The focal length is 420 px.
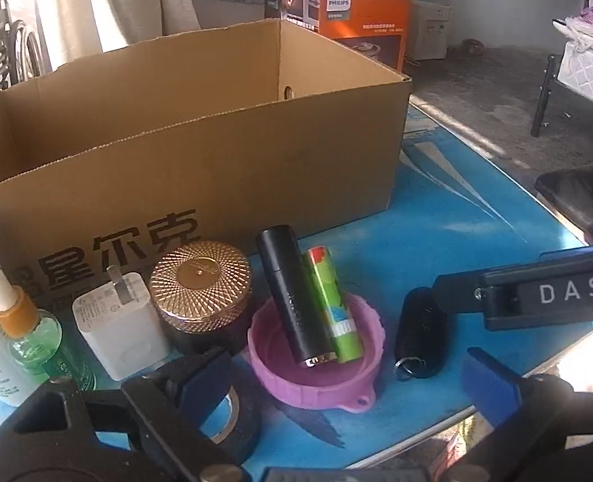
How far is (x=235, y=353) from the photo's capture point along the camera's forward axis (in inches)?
9.41

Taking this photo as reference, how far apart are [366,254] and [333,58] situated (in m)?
0.18

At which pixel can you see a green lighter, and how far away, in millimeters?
(334, 305), 230 millimeters

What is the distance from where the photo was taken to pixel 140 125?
1.358ft

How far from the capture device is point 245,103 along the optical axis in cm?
45.7

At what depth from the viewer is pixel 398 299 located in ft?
0.90

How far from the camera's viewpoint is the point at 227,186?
25.5 centimetres

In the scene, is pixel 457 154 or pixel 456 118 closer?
pixel 457 154

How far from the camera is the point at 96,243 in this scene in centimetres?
23.4

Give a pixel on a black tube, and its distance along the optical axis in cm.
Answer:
(295, 300), 22.7 cm

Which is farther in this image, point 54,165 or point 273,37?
point 273,37

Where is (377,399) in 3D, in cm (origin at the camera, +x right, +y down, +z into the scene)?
(4.4, 8.8, 21.8)

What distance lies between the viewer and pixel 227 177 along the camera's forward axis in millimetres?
251

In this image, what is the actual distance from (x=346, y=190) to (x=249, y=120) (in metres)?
0.10

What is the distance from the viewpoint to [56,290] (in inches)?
9.34

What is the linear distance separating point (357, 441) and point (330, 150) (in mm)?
182

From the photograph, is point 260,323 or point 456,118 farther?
point 456,118

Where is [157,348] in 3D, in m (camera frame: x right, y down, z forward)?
(-0.082, 0.061, 0.230)

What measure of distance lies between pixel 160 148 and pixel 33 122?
24.5cm
